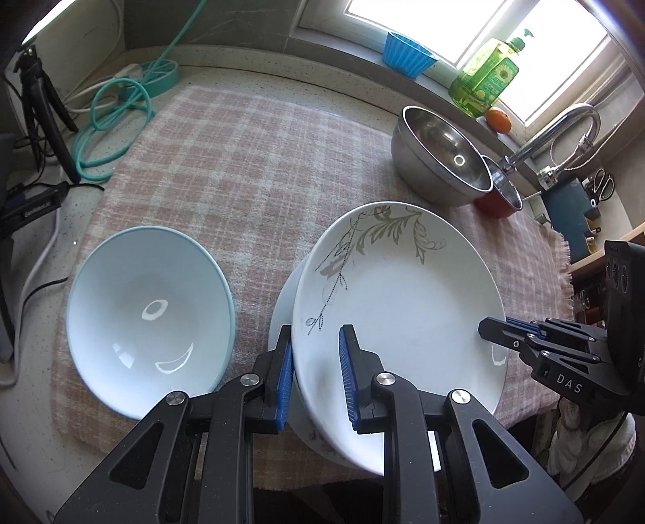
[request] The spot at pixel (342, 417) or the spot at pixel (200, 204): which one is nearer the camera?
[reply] The spot at pixel (342, 417) is closer to the camera.
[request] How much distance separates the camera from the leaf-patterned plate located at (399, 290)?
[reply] About 0.169 metres.
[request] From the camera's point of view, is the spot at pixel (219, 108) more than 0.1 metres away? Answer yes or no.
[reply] yes
